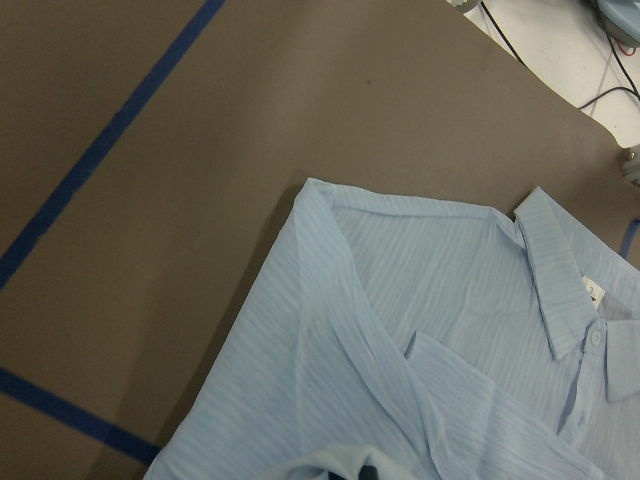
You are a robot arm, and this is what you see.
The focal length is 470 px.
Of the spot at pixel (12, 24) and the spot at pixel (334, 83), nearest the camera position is the spot at pixel (12, 24).
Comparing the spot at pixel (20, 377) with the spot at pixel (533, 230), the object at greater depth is the spot at pixel (533, 230).
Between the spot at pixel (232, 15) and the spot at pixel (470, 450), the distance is 0.343 m.
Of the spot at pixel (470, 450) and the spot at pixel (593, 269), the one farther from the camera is the spot at pixel (593, 269).
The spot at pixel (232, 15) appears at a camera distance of 0.321 m.
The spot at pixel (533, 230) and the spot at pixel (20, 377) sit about 0.362 m from each other.
